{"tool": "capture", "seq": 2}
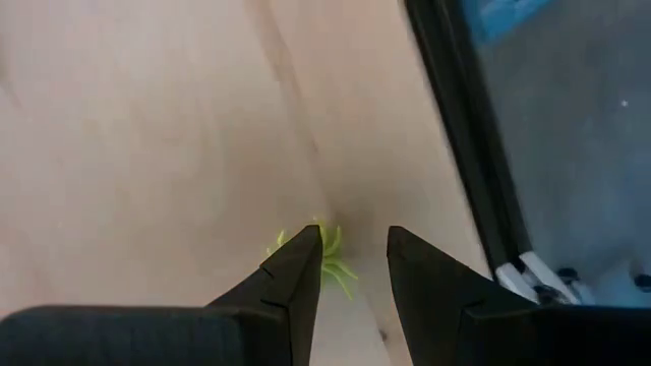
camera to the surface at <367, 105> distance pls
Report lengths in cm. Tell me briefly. I'd estimate 11.9cm.
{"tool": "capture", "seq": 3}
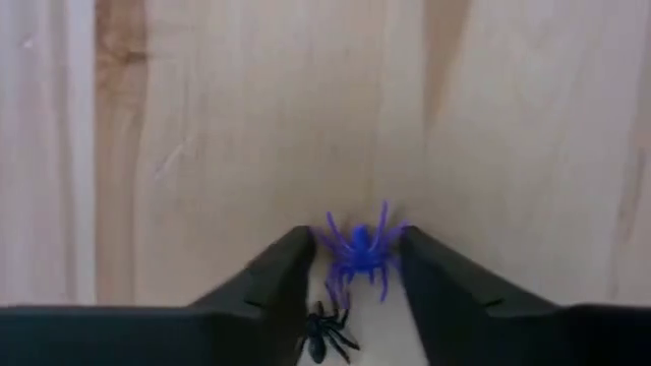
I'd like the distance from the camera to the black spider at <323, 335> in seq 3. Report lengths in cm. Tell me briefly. About 10.1cm.
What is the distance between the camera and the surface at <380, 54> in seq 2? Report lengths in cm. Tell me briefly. Around 11.8cm.
